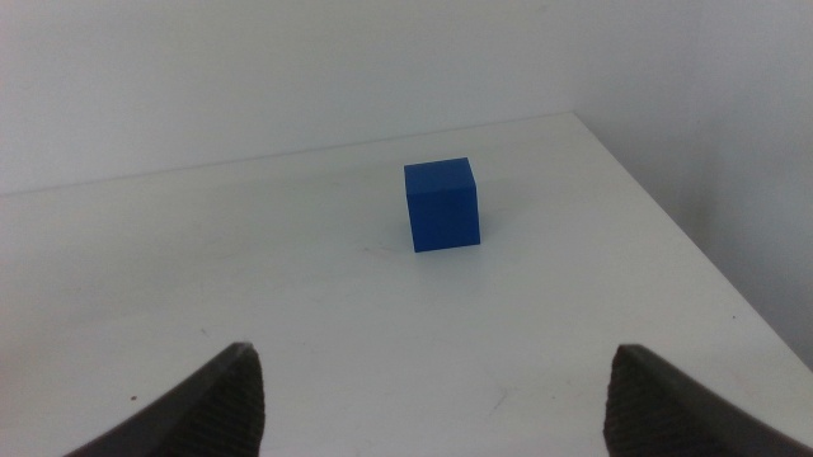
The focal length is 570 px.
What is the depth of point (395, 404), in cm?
31.4
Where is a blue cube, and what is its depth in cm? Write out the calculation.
Pixel: (441, 188)
Edges: (437, 161), (448, 247)
Size in pixels = √((448 - 437)² + (247 - 161)²) = 87 px
Actual size ≈ 6.8 cm
Depth = focal length × actual size / size in pixels = 570 × 6.8 / 87 = 44.6 cm
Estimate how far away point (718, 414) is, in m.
0.087
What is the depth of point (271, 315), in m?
0.395
